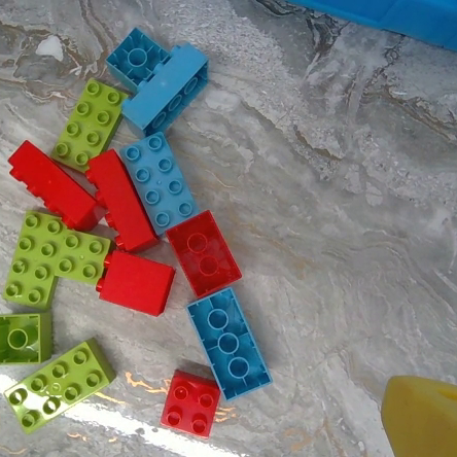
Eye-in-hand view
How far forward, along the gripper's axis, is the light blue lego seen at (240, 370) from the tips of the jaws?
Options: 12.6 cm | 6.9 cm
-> 12.6 cm
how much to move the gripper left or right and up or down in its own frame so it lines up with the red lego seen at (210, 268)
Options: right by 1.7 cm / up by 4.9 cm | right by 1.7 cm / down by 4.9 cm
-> right by 1.7 cm / down by 4.9 cm
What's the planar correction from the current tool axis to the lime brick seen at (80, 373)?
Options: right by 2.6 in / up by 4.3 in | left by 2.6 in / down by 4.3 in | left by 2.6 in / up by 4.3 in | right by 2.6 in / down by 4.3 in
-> left by 2.6 in / down by 4.3 in
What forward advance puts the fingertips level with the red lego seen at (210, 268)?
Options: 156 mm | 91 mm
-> 156 mm
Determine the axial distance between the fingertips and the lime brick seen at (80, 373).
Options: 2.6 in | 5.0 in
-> 5.0 in
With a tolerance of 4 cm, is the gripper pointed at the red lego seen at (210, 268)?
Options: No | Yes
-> No
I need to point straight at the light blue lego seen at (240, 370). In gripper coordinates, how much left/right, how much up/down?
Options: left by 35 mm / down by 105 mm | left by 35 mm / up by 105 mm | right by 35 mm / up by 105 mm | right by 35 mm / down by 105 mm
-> right by 35 mm / down by 105 mm
